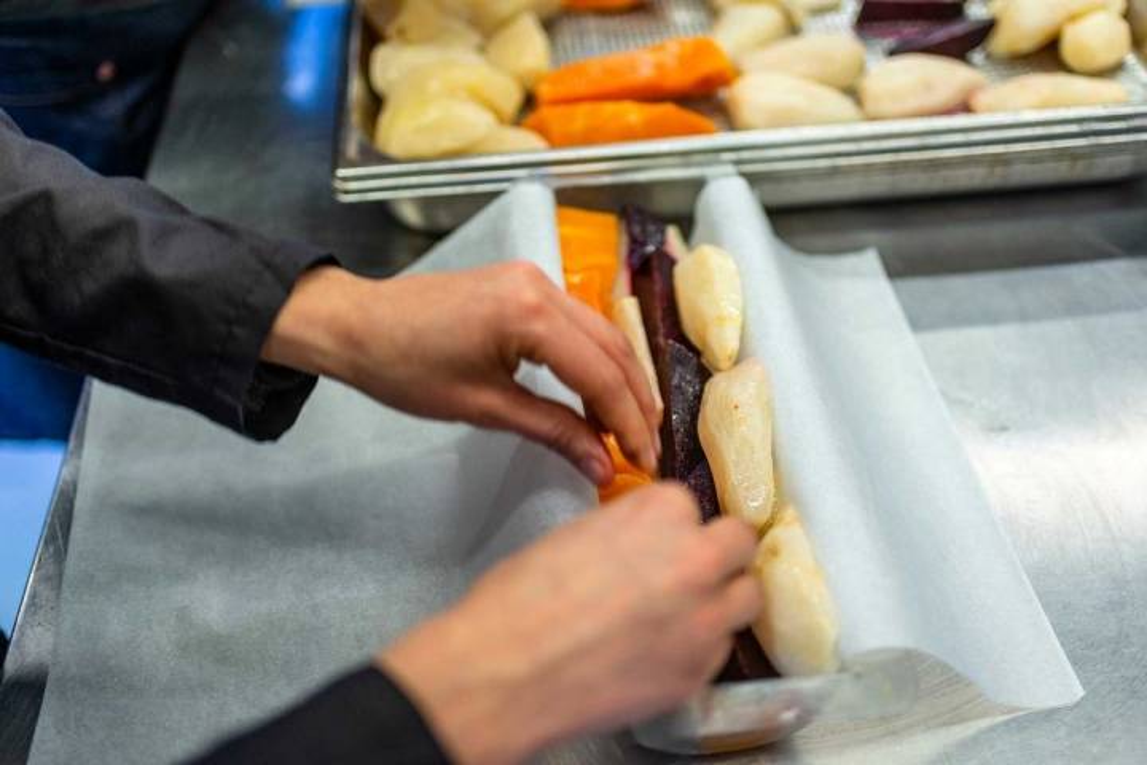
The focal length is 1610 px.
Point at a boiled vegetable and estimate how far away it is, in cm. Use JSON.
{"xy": [642, 74], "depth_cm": 87.4}
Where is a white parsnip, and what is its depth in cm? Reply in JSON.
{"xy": [739, 442], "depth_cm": 64.6}
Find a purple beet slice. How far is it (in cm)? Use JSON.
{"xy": [681, 410], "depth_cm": 68.4}
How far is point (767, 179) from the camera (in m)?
0.813
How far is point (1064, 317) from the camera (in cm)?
79.6
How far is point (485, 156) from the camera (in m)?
0.800
